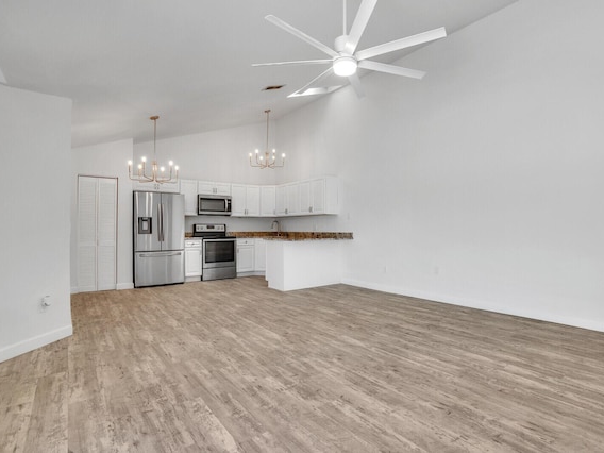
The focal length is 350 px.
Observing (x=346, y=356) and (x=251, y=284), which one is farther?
(x=251, y=284)

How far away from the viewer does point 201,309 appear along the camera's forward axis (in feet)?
15.5

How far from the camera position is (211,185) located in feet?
25.6

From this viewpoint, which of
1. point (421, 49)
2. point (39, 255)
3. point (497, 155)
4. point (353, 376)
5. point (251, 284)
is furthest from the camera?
point (251, 284)

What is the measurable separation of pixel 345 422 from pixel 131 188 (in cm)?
611

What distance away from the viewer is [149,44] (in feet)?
10.3

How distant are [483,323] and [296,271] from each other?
3.17 meters

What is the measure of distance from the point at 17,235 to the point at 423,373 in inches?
142

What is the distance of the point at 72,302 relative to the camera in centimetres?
531

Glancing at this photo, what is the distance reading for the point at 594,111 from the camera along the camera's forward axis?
364 centimetres

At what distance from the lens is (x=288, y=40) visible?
3930mm

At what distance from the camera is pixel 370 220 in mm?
6337

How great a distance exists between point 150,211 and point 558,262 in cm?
645

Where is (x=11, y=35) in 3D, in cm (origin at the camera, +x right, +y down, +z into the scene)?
(-202, -133, 247)

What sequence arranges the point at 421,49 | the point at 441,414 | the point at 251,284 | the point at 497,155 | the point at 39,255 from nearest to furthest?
the point at 441,414 → the point at 39,255 → the point at 497,155 → the point at 421,49 → the point at 251,284

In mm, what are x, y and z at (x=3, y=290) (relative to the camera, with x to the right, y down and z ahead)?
(-2526, 546, 3021)

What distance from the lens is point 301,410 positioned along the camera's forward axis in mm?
2059

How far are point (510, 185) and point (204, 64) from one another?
3.95m

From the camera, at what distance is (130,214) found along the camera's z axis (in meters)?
6.61

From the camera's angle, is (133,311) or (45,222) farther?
(133,311)

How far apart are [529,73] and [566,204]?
164 centimetres

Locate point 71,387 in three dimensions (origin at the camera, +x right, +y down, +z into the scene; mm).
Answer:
(-1568, 1099, 2420)

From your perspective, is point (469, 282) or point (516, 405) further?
point (469, 282)
